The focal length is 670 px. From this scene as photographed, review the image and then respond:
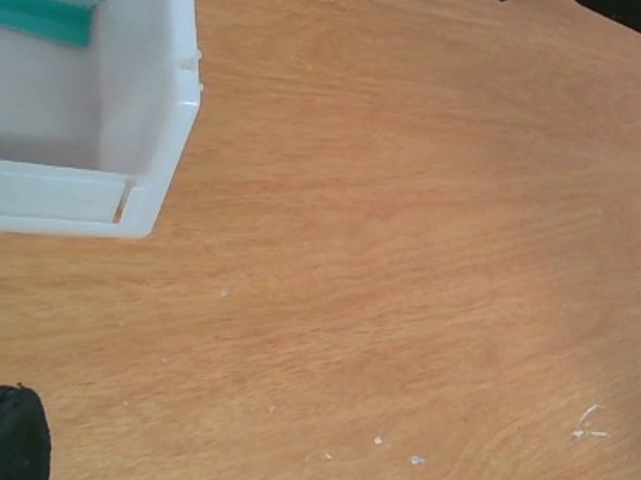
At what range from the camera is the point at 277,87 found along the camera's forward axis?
37.5cm

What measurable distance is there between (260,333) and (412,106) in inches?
7.57

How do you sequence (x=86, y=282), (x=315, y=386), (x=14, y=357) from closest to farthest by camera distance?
(x=14, y=357) < (x=86, y=282) < (x=315, y=386)

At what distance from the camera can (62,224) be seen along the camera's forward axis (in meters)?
0.257

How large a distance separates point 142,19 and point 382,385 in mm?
226

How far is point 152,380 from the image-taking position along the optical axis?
0.300 meters

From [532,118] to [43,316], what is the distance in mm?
393

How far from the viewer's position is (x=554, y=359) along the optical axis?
18.62 inches

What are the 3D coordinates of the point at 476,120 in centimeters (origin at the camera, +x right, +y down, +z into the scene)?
(11.3, -8.7, 47.7)

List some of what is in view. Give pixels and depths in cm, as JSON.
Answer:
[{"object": "counter", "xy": [376, 229], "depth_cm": 39.7}, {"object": "white tray", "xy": [163, 41], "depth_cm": 25.5}]

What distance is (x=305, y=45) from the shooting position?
394 mm

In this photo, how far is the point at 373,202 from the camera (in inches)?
15.73

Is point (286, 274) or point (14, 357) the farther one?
point (286, 274)

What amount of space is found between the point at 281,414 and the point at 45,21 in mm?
213

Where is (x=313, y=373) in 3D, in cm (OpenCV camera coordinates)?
(-0.3, 6.8, 35.0)

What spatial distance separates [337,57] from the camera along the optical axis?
1.337 ft

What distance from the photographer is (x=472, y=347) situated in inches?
16.71

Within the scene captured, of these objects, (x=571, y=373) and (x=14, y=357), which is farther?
(x=571, y=373)
